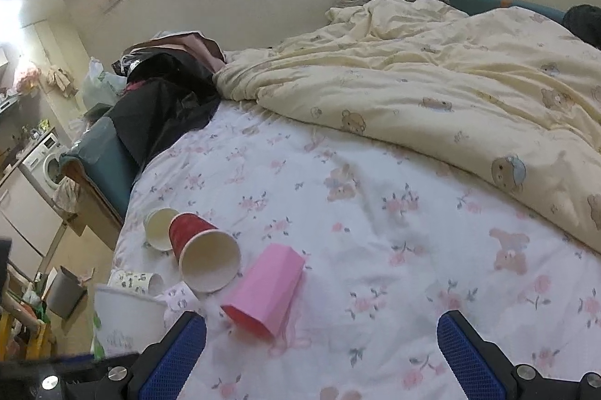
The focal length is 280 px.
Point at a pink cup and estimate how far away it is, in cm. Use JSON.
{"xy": [259, 301], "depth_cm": 27.4}
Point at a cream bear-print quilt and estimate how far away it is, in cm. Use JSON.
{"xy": [499, 95], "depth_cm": 40.0}
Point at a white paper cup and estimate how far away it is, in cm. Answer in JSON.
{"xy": [158, 221], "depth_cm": 41.0}
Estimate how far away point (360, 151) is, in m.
0.468
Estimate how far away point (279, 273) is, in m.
0.300
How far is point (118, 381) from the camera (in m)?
0.061
